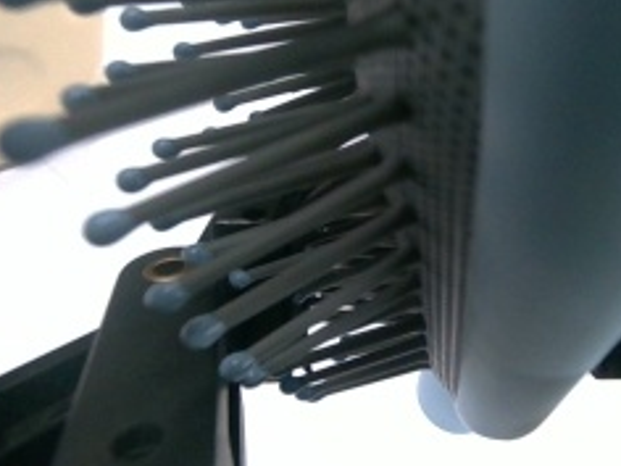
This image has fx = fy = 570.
Input: What is the distance between the camera and the spot at pixel (x=17, y=359)?
Output: 22.3 centimeters
Input: Tell me the distance between the spot at pixel (x=51, y=72) and the spot at pixel (x=67, y=53).
Output: 1.0 centimeters
Input: Which sits closer to the camera, the spot at pixel (x=48, y=440) or the spot at pixel (x=385, y=464), in this frame?
Output: the spot at pixel (x=48, y=440)
Input: Could you estimate how far the spot at pixel (x=67, y=53) is from the camera?
Output: 24.0 centimeters
